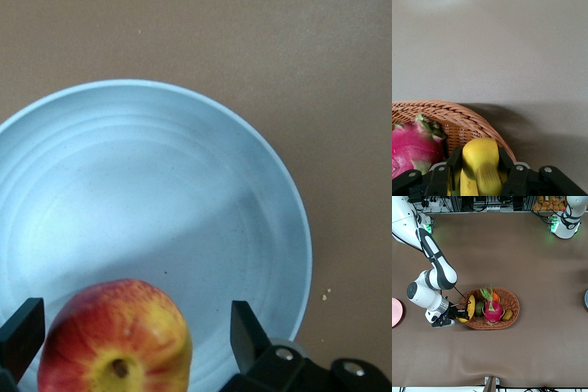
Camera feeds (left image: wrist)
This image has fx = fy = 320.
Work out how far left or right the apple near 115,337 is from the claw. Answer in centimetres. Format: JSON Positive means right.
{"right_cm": -0.8}

